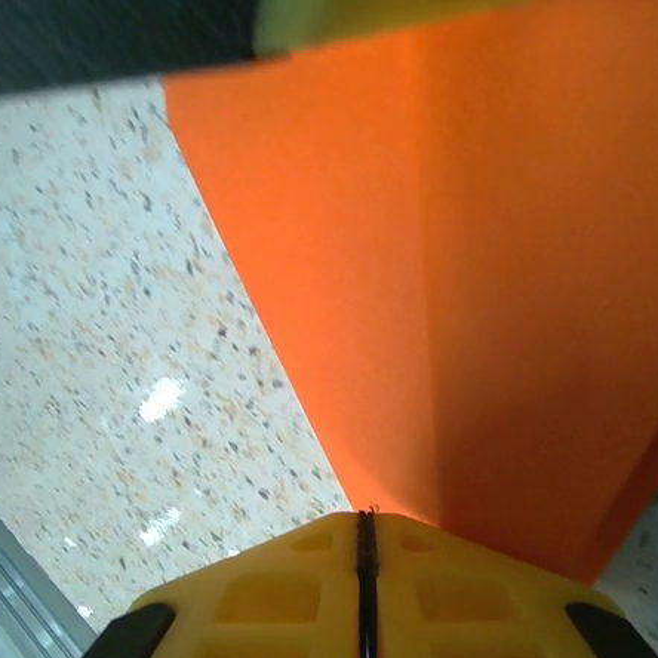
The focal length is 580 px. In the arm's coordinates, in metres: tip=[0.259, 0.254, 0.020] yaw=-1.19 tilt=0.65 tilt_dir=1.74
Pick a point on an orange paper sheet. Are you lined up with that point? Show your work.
Orange paper sheet: pixel (497, 224)
Where the gripper would land, going straight down: (406, 505)
Gap right in the image ≈ 0.014 m
Gap up in the image ≈ 0.051 m
Image right, in the arm's axes = (cos(yaw), sin(yaw)) = (cos(-1.19), sin(-1.19)) = (0.372, -0.928)
Image up, in the arm's axes = (-sin(yaw), cos(yaw)) = (0.928, 0.372)
Move = gap right × image right + gap up × image up = 0.014 × (0.372, -0.928) + 0.051 × (0.928, 0.372) = (0.053, 0.006) m
Target = tip + move = (0.259, 0.254) + (0.053, 0.006) = (0.312, 0.260) m
Length of the move = √(0.053² + 0.006²) = 0.053 m
Lined up (within 0.02 m)? 0.053 ≥ 0.02, so no
